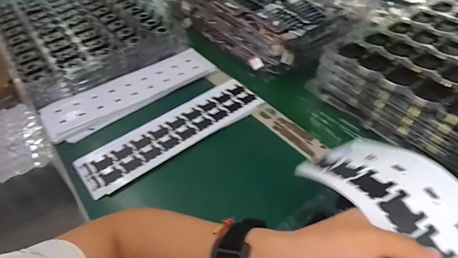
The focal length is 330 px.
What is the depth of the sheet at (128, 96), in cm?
62.9
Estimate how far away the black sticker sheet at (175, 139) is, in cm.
54.1
